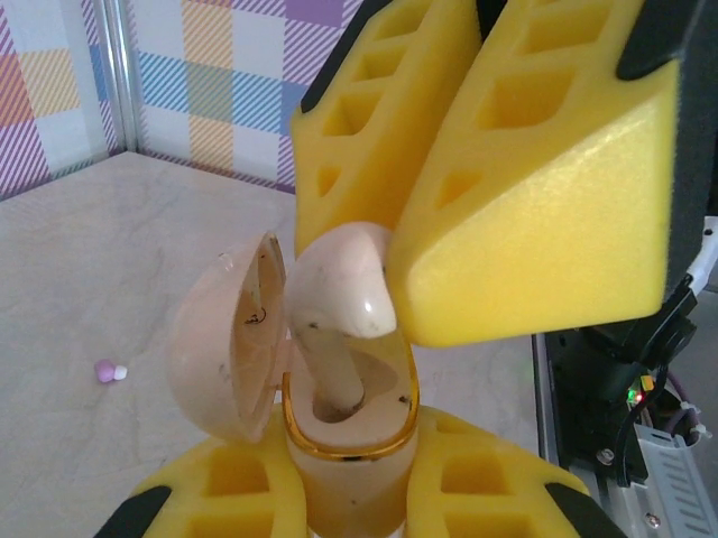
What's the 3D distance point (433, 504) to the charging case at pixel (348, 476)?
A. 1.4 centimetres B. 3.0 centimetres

A. 1.4 centimetres

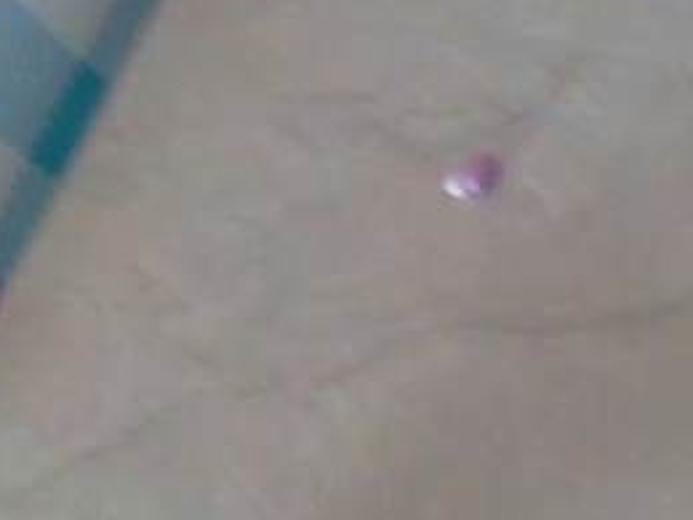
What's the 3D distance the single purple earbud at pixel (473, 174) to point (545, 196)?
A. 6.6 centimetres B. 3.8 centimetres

B. 3.8 centimetres

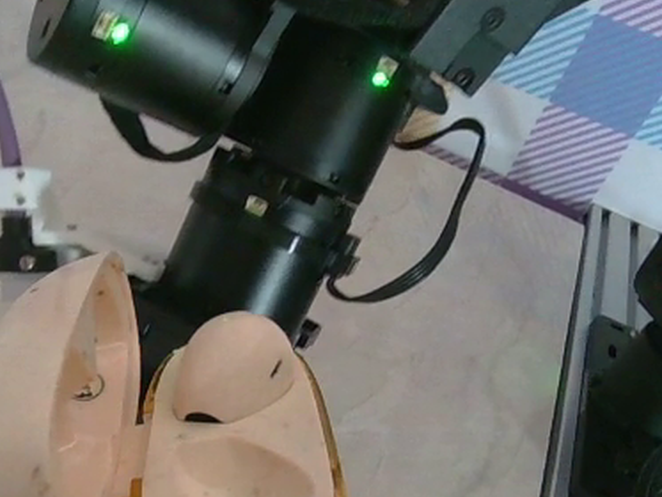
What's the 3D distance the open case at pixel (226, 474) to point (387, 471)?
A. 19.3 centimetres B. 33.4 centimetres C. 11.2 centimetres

B. 33.4 centimetres

